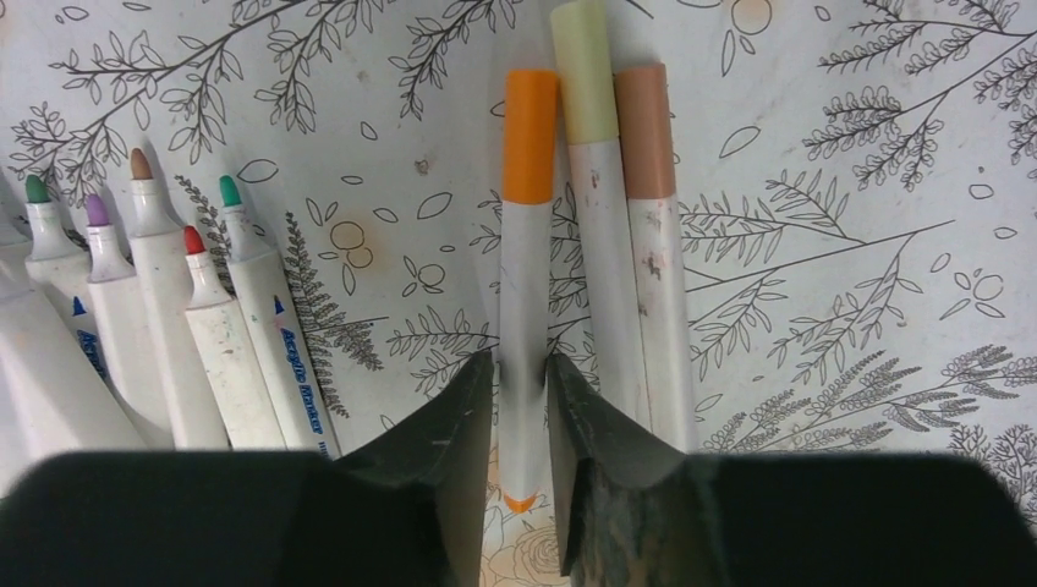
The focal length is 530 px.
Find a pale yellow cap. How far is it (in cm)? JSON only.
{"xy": [570, 58], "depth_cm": 11.9}
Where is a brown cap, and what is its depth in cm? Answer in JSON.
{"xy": [642, 103], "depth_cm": 12.3}
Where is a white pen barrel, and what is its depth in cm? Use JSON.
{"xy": [524, 219], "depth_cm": 12.9}
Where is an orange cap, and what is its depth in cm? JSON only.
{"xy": [531, 98], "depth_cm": 12.0}
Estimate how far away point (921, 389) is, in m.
0.161
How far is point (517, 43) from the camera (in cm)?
12.6
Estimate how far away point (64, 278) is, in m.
0.132
